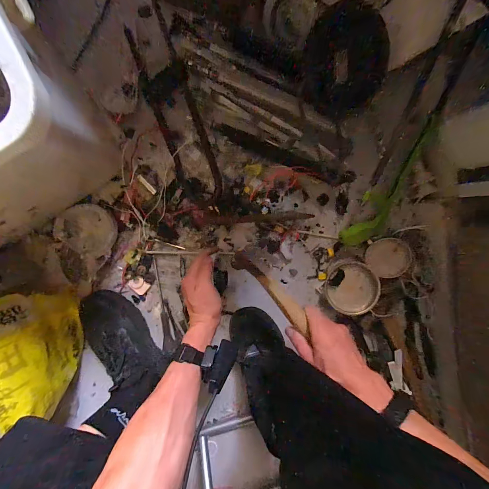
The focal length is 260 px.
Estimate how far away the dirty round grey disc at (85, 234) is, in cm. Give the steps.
Edges: (52, 231), (117, 231)
True size ≈ 12.3 cm
Size in the image = 117 - 52 = 65 px
Depth = focal length · true size / size in the image = 260 · 12.3 / 65 = 49.2 cm
